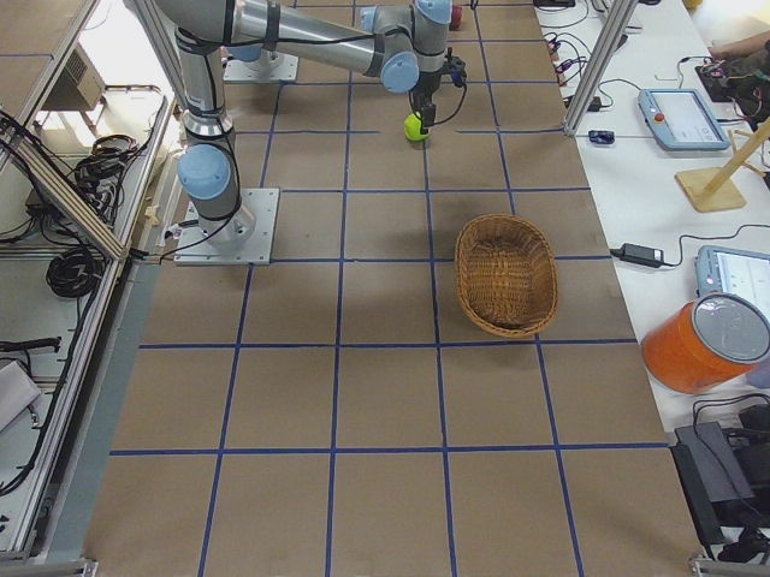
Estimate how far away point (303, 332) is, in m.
1.083
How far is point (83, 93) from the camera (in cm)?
221.2
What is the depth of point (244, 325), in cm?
109.2
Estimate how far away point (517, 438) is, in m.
0.955
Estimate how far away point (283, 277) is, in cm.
115.9
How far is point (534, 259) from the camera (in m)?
1.137
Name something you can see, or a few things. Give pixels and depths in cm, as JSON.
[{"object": "aluminium frame post", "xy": [608, 39], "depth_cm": 113.4}, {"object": "black laptop stand", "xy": [724, 482], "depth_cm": 89.9}, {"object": "small blue device", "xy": [599, 137], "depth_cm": 149.1}, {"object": "coiled black cables", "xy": [71, 273], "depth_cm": 198.4}, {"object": "wooden stand", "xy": [712, 189], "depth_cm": 136.3}, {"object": "orange bucket with lid", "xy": [704, 343], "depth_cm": 92.0}]
